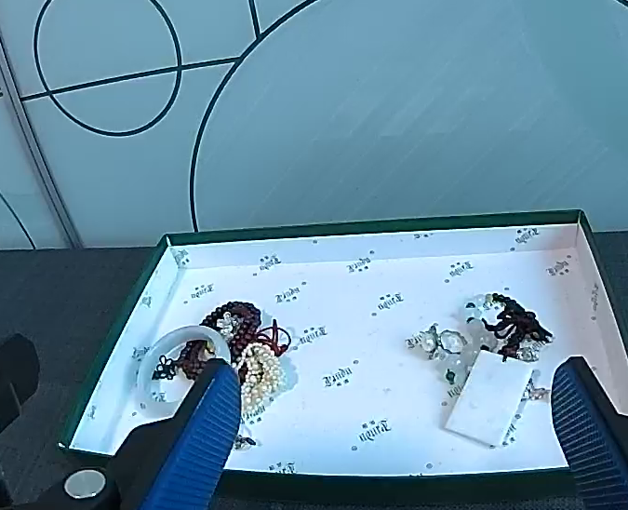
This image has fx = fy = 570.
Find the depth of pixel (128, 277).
Looks like 485 millimeters.
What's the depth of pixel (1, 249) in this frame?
Maybe 628 millimeters.
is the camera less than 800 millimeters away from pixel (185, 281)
Yep
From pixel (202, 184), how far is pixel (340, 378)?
They're about 241 millimeters apart.
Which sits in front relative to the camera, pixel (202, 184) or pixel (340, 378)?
Looks like pixel (340, 378).
